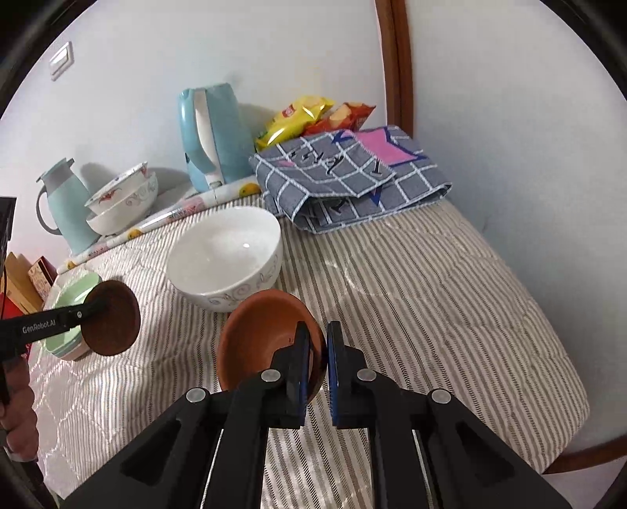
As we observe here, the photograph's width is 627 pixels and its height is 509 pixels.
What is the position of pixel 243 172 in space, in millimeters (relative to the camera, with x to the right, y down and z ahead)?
(-138, -175, 408)

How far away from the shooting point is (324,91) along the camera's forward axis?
1.494 feet

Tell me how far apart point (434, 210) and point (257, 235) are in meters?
0.245

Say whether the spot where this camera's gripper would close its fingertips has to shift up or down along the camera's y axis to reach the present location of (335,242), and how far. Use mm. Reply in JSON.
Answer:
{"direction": "up", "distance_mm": 66}

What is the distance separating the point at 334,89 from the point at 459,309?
0.533 metres

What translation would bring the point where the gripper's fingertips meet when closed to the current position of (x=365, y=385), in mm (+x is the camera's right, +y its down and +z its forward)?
(14, 3, -57)

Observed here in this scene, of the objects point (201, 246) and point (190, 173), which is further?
point (190, 173)

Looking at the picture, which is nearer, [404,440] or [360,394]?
[404,440]

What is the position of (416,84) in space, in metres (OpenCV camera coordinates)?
(0.228, -0.423, 0.408)

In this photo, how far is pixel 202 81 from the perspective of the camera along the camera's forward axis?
0.364 m

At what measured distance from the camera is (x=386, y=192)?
1.053 ft

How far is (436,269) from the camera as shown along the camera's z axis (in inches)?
9.55

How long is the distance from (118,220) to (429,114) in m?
0.686

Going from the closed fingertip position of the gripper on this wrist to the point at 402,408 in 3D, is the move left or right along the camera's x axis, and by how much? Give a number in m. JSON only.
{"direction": "right", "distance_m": 0.024}

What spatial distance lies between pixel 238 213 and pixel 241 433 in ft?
0.796

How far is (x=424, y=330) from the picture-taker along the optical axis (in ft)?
0.648

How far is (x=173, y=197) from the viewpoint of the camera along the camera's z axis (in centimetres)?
45.7

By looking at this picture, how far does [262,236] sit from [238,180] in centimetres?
18.5

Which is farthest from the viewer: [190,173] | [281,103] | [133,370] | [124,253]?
[281,103]

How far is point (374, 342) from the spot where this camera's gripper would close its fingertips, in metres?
0.088

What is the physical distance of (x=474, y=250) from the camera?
25.4 centimetres

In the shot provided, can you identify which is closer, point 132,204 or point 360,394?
point 360,394

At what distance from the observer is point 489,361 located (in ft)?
0.540

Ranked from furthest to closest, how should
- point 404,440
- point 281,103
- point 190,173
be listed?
point 281,103 → point 190,173 → point 404,440

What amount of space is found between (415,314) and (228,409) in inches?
7.46

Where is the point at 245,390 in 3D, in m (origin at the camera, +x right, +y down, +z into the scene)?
(-0.023, 0.040, 0.068)

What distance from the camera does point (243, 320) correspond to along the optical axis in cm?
13.1
